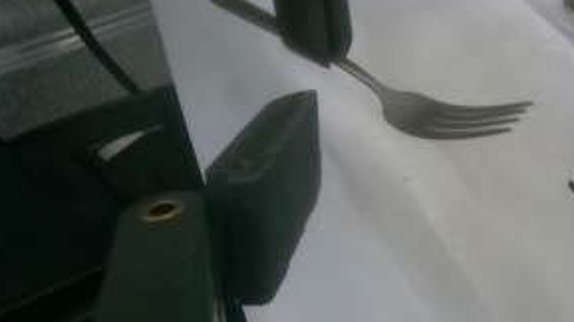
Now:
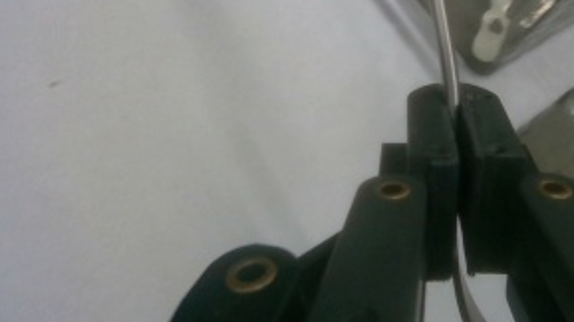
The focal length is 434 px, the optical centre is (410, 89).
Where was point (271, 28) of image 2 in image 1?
[546, 121]
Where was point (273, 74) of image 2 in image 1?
[560, 160]
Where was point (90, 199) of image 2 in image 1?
[454, 271]
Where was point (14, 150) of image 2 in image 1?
[395, 231]
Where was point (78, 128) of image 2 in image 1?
[430, 213]
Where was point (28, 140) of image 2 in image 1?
[401, 223]
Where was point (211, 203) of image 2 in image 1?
[545, 275]
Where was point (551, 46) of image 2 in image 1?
out of view
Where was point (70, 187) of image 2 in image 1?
[438, 261]
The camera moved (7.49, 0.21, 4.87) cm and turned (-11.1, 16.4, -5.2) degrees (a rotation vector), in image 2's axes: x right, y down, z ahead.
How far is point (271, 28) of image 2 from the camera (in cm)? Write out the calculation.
Same point in image 1: (546, 121)
Lens distortion: small
With the camera's turn undone = (546, 121) rotated by (11.1, -16.4, 5.2) degrees = (418, 43)
Shift in x = 418 - 271 = 147 px
Pixels from centre = 418 - 410 = 8 px
Depth = (focal length * move right - pixels from centre * move ahead) / shift = (434 * 7.49 - 8 * 4.87) / 147 = (3250.66 - 38.96) / 147 = 3211.7 / 147 = 21.8 cm
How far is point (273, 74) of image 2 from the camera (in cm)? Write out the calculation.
Same point in image 1: (560, 160)
Lens distortion: small
With the camera's turn undone = (560, 160) rotated by (11.1, -16.4, 5.2) degrees = (426, 80)
Shift in x = 426 - 273 = 153 px
Pixels from centre = 426 - 410 = 16 px
Depth = (focal length * move right - pixels from centre * move ahead) / shift = (434 * 7.49 - 16 * 4.87) / 153 = (3250.66 - 77.92) / 153 = 3172.74 / 153 = 20.7 cm
